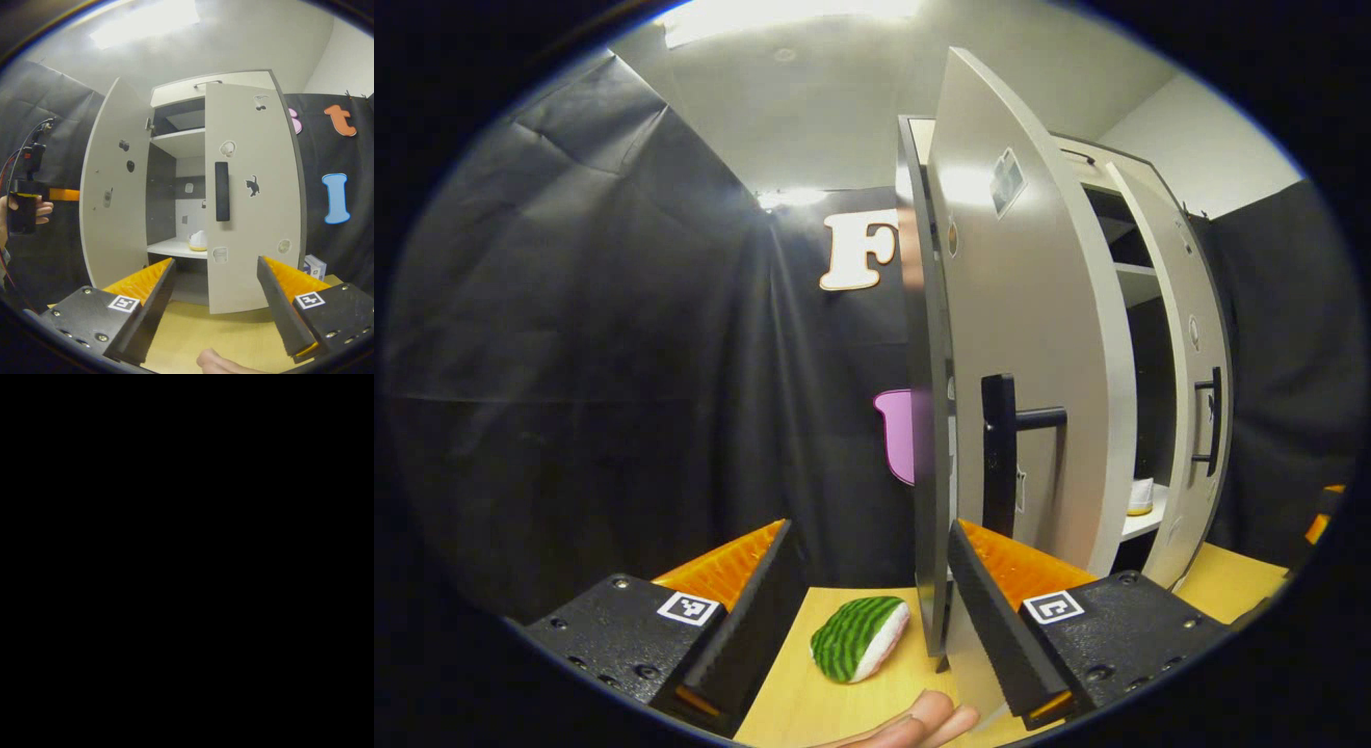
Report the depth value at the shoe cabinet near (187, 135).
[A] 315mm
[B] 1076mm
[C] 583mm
[C]
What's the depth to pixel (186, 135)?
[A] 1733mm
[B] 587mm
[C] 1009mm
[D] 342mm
[B]
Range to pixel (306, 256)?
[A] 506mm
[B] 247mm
[A]
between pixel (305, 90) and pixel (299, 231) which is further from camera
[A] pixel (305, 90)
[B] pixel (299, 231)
[A]
